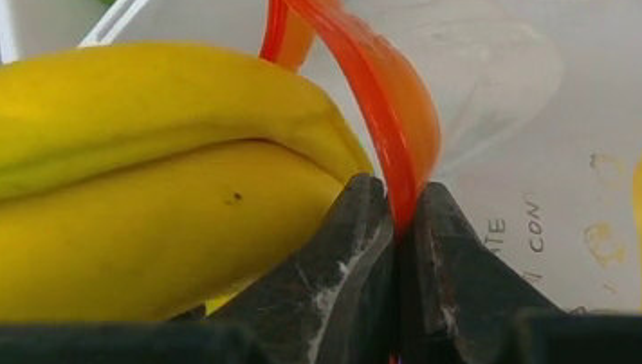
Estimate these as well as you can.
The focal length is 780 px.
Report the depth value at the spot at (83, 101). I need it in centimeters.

around 13.2 cm

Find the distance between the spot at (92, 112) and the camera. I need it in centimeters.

around 13.1 cm

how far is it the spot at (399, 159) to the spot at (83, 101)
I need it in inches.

around 2.1 in

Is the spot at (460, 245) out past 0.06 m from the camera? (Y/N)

Y

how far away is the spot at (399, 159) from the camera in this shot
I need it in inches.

around 5.0 in

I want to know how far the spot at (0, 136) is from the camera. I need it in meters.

around 0.126 m

